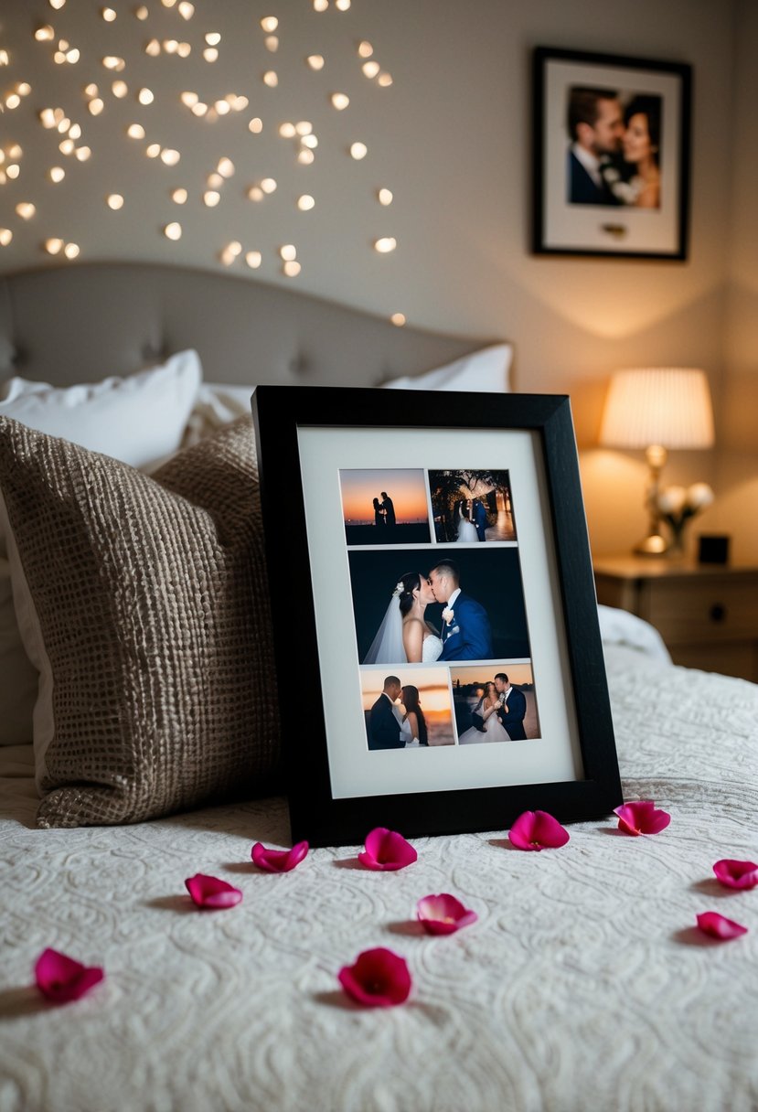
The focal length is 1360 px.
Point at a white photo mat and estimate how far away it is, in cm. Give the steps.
Location: (342, 628)
Endpoints: (396, 428), (469, 785)
Apparent span = √((469 − 396)² + (785 − 428)²) = 364 px
Real span ≈ 37.0 cm
Distance from the camera = focal length × real span / apparent span = 1360 × 37.0 / 364 = 138.2 cm
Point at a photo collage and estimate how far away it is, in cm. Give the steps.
Location: (437, 607)
Endpoints: (415, 467), (459, 745)
Apparent span = √((459 − 415)² + (745 − 467)²) = 281 px
Real span ≈ 28.7 cm
Distance from the camera = focal length × real span / apparent span = 1360 × 28.7 / 281 = 138.9 cm
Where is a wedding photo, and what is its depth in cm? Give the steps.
Location: (439, 605)
Endpoints: (352, 603), (524, 607)
Apparent span = √((524 − 352)² + (607 − 603)²) = 172 px
Real span ≈ 17.5 cm
Distance from the camera = focal length × real span / apparent span = 1360 × 17.5 / 172 = 138.4 cm
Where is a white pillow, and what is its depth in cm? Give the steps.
Location: (464, 374)
Endpoints: (385, 388), (509, 365)
Apparent span = √((509 − 385)² + (388 − 365)²) = 126 px
Real span ≈ 24.5 cm
Distance from the camera = focal length × real span / apparent span = 1360 × 24.5 / 126 = 264.4 cm
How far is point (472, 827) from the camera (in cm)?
132.0
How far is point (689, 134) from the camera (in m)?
2.984
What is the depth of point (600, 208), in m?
2.917
